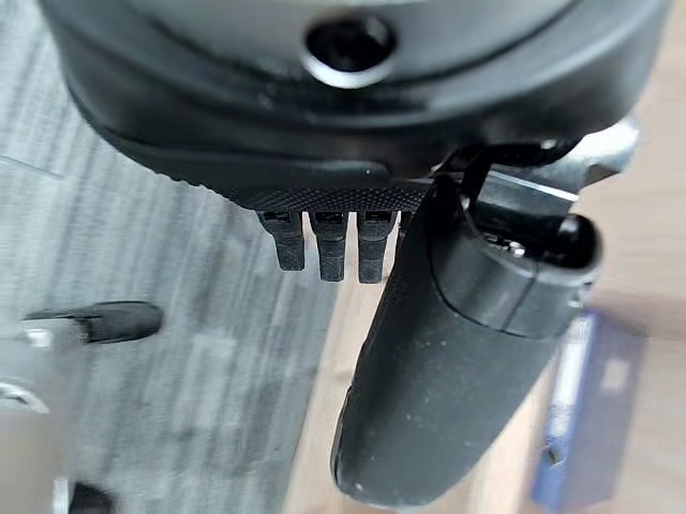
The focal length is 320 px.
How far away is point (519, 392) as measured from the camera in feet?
0.214

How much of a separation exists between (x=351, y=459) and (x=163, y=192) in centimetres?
58.2

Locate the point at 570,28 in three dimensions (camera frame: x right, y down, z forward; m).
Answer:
(0.026, -0.030, 0.041)

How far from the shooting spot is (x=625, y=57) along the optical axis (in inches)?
1.71

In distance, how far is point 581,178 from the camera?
0.056 metres

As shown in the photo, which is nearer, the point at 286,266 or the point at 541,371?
the point at 541,371

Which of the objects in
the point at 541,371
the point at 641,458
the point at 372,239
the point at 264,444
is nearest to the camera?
the point at 541,371

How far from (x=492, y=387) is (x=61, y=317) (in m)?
0.626

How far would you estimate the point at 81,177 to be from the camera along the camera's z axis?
0.482 m

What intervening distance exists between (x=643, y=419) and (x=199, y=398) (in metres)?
0.714

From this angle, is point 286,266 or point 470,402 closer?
point 470,402

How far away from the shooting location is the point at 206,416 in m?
0.614

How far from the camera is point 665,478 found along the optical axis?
42.2 centimetres

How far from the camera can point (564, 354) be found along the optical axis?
0.401m

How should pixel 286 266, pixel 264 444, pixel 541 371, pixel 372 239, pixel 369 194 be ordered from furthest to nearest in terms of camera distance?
1. pixel 264 444
2. pixel 286 266
3. pixel 372 239
4. pixel 369 194
5. pixel 541 371

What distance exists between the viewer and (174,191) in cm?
54.5

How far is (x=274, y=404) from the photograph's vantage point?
0.682 meters

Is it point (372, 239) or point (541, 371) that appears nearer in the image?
point (541, 371)

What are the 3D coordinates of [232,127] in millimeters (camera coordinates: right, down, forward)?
(-20, -22, 51)

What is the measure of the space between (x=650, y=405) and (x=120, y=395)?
0.807 metres

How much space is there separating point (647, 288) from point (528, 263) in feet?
0.924

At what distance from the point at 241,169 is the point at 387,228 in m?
0.074

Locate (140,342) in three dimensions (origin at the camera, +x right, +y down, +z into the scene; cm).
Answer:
(-36.5, 12.4, 54.7)
